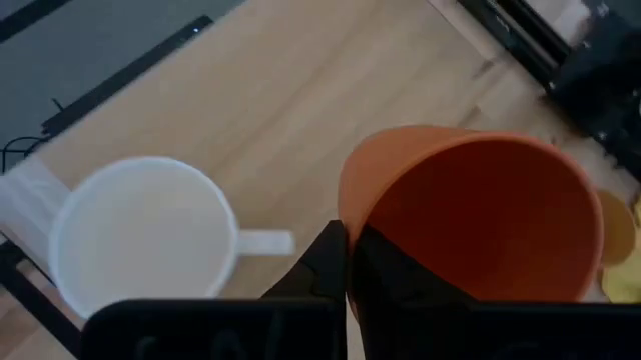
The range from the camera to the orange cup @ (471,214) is 140 mm.
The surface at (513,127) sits 494 mm from the camera.
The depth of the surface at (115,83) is 730 mm.
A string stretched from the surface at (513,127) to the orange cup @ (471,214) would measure 433 mm.
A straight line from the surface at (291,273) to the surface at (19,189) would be 267 mm long.
